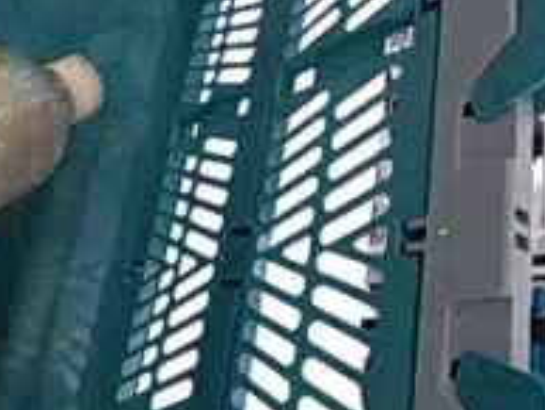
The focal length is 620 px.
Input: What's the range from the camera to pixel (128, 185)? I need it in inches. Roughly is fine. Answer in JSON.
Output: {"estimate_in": 15}
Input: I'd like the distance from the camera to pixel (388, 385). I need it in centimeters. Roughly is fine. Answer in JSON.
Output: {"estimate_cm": 20}
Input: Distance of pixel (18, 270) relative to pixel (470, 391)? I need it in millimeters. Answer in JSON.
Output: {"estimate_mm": 241}
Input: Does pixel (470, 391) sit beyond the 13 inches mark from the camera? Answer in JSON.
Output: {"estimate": false}
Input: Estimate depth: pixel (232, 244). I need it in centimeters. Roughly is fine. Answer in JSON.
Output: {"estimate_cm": 29}
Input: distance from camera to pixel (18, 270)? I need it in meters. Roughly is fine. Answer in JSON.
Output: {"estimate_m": 0.32}
